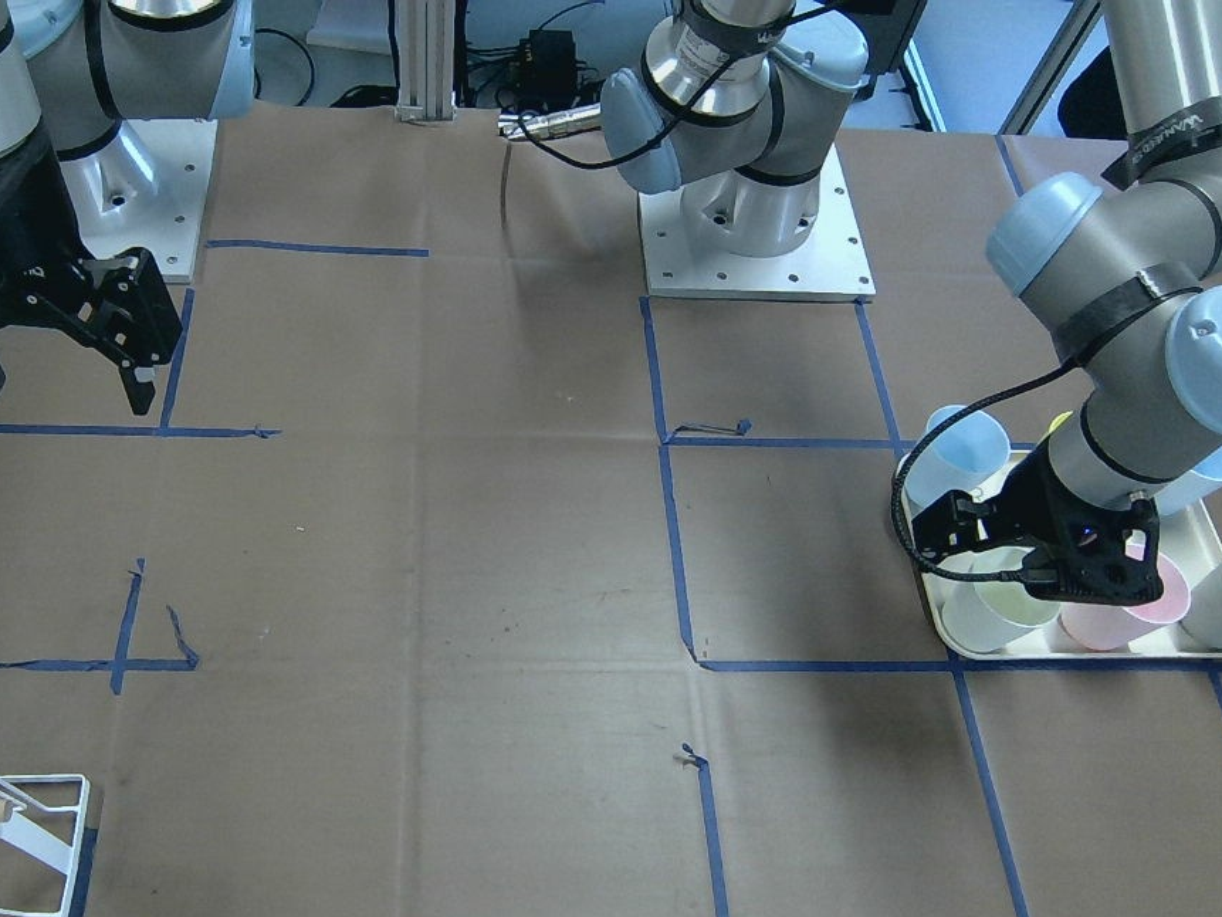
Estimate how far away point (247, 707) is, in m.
0.83
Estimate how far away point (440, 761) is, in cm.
81.0
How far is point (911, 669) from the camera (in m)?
0.87
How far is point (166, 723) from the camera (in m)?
0.82
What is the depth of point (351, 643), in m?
0.86
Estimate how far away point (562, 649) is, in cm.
86.5
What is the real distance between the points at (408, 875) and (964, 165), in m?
1.06
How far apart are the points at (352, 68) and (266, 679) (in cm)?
186.1
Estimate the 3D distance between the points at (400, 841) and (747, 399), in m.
0.56
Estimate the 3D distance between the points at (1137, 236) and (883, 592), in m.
0.39
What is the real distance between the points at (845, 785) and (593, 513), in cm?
32.3
